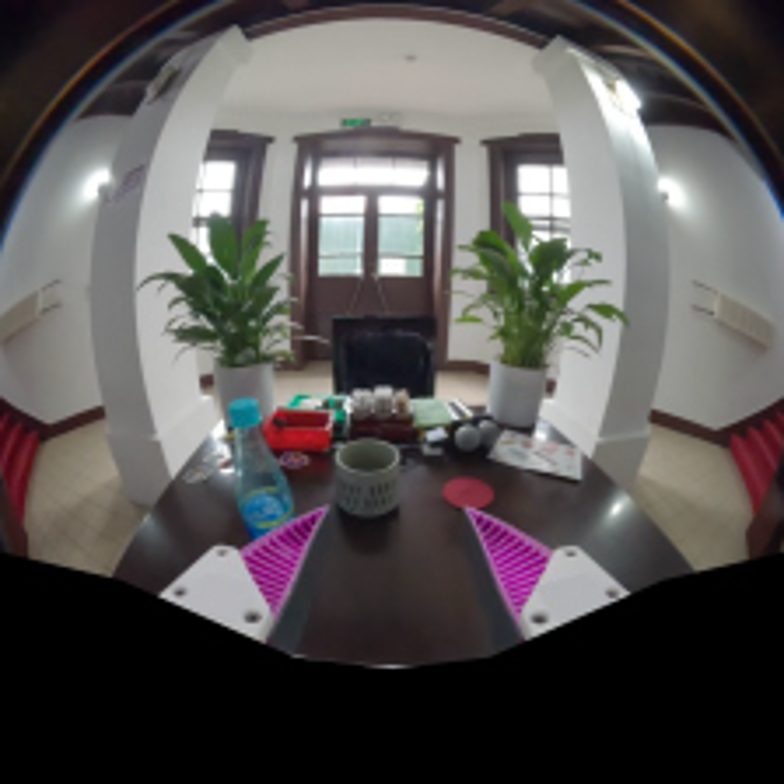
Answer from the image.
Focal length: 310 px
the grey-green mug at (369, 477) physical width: 85 mm.
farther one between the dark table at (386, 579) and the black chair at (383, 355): The black chair.
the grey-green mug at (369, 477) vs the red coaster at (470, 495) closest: The grey-green mug.
